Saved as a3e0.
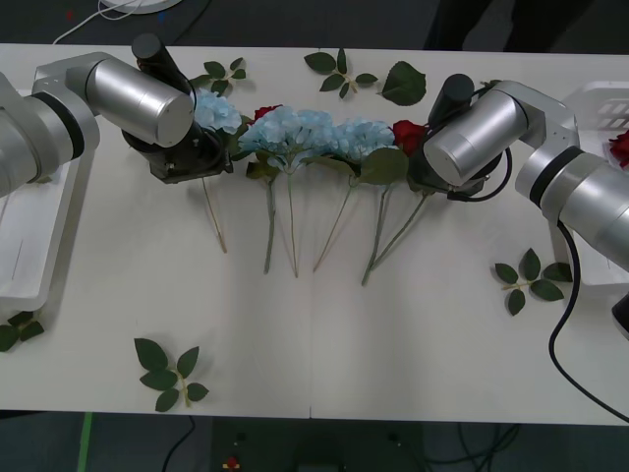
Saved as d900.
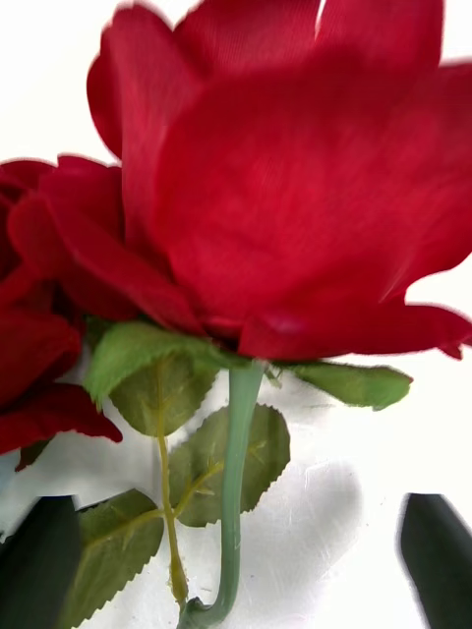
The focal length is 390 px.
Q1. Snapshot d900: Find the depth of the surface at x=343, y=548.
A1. 131 millimetres

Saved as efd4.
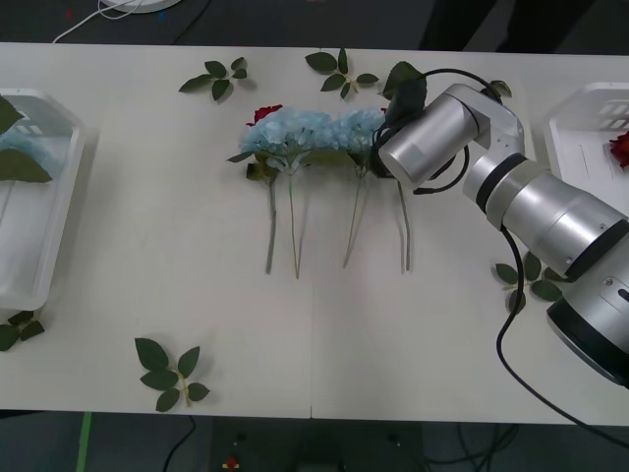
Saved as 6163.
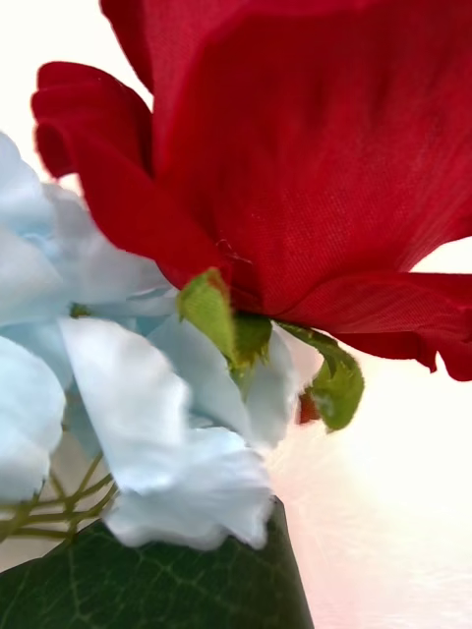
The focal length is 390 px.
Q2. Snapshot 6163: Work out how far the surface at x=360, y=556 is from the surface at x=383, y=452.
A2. 36 millimetres

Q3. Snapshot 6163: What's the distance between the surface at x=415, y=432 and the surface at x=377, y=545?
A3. 41 millimetres

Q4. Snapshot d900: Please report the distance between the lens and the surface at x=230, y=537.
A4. 124 millimetres

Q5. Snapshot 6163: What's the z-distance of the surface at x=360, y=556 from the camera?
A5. 130 millimetres

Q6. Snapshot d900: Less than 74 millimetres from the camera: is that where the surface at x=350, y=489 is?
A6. no

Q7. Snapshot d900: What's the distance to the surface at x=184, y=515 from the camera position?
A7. 127 millimetres

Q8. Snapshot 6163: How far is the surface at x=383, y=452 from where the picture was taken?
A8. 130 millimetres

